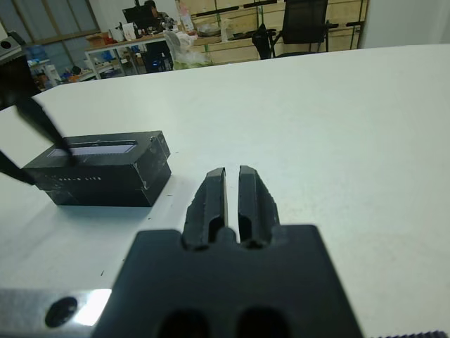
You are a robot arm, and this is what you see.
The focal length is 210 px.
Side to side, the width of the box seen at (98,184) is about 67 millimetres.
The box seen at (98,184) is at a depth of 170 millimetres.
